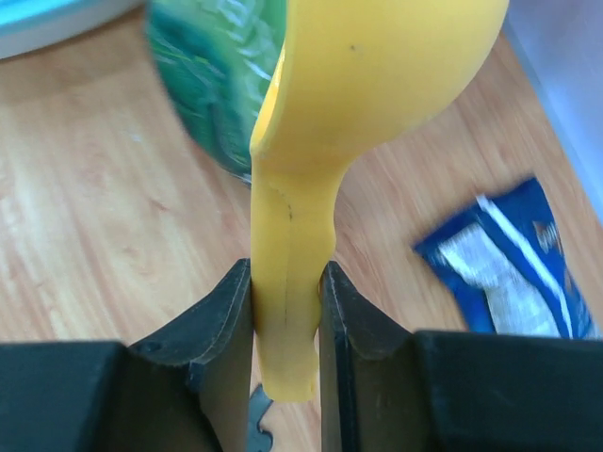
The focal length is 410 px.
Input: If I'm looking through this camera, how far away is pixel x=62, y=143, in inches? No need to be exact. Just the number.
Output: 15
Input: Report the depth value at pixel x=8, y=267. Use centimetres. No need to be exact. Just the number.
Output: 37
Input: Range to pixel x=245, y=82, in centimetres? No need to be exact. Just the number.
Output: 28
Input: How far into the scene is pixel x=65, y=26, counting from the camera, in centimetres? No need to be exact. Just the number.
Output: 36
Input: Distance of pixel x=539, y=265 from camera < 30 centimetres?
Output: no
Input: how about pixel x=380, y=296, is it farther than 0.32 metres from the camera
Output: yes
